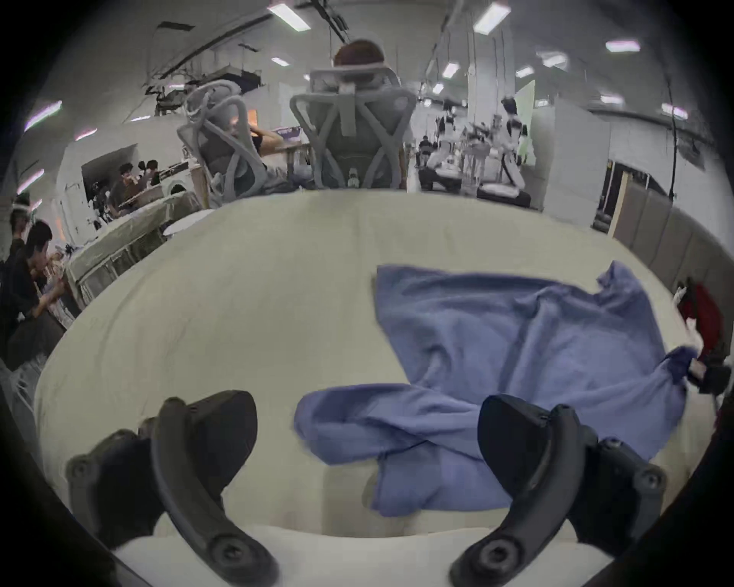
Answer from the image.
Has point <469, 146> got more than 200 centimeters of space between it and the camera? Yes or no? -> Yes.
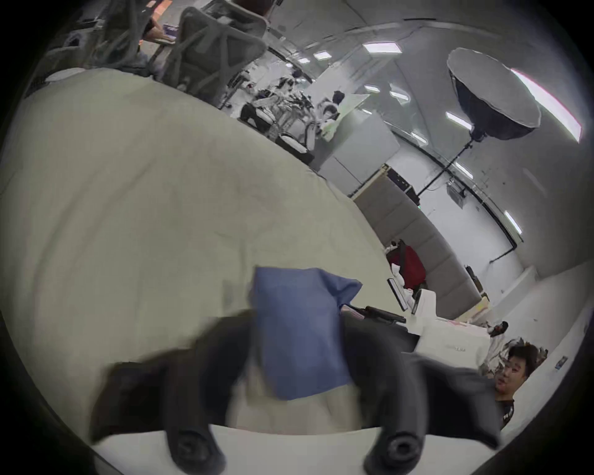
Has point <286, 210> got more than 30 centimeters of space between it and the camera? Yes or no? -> Yes.
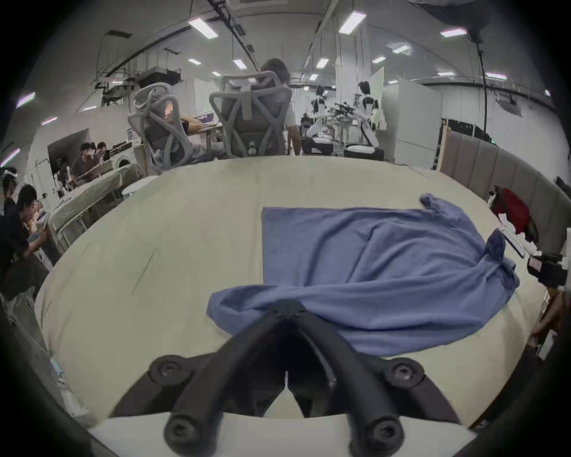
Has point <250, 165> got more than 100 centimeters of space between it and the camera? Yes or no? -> No.
